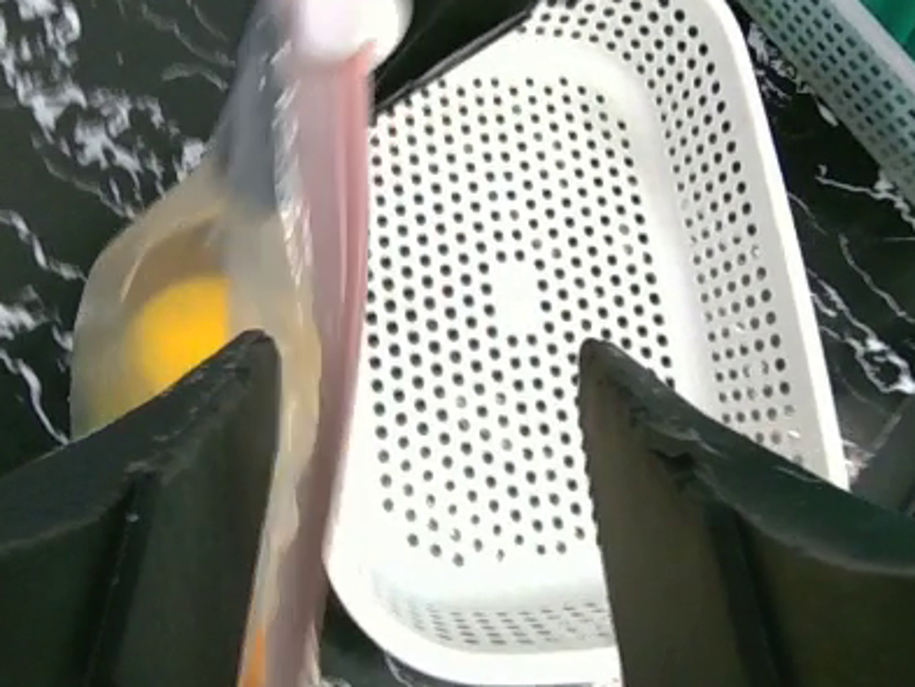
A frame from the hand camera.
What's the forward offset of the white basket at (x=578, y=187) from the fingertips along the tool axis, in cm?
28.2 cm
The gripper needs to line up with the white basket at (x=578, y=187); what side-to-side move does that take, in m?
Right 0.077 m
